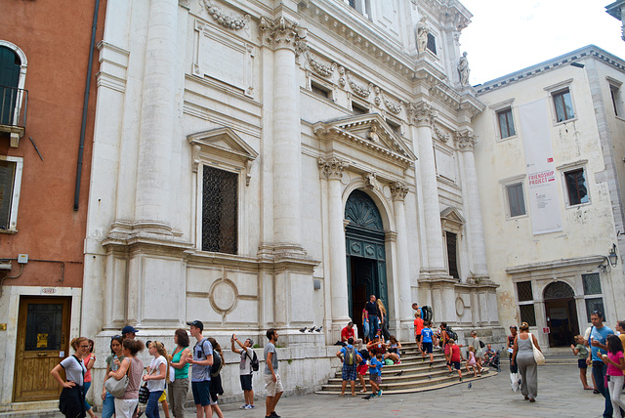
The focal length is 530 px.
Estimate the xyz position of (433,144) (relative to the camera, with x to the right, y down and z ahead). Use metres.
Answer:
(5.43, -2.92, 23.80)

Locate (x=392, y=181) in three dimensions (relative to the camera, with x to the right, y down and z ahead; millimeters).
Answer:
(3021, -1056, 20062)

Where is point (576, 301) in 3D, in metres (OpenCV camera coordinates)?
(11.18, 3.91, 22.38)

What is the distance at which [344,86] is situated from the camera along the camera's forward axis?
63.8 ft

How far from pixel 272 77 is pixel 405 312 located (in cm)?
951

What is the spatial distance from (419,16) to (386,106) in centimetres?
662

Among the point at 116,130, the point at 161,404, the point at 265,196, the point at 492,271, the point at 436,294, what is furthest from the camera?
the point at 492,271

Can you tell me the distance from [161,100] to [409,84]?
1329 cm

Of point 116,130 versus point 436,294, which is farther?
point 436,294

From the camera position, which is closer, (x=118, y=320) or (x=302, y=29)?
(x=118, y=320)

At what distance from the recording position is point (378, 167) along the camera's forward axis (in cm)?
1964

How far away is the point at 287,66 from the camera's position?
16.5m

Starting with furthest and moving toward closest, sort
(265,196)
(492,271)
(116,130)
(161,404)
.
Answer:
(492,271)
(265,196)
(116,130)
(161,404)

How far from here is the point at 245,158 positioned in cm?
1511

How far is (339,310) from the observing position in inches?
648

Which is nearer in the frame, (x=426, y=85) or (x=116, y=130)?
(x=116, y=130)

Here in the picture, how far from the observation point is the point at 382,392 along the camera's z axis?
1334 centimetres

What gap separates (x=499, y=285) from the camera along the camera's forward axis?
24.6m

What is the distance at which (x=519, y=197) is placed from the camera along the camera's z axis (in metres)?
25.1

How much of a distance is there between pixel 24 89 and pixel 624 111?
24.4 m

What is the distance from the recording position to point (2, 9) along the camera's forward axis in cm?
1152

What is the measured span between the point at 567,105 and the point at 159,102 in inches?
759

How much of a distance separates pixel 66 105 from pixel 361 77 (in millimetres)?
11569
